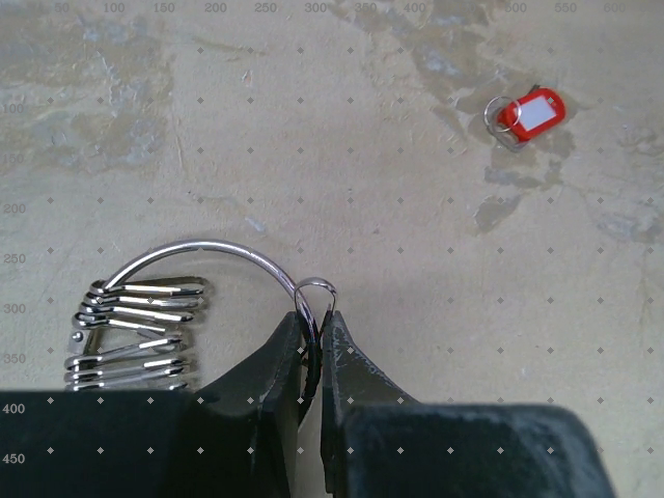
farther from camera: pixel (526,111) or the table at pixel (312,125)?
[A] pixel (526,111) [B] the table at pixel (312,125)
A
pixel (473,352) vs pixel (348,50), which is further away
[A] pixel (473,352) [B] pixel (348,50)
B
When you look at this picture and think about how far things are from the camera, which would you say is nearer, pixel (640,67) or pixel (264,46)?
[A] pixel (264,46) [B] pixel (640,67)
A
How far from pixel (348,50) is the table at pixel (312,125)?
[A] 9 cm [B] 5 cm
B
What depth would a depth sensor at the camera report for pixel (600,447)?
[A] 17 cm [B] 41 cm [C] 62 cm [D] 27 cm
A
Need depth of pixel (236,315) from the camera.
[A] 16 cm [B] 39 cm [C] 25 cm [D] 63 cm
A
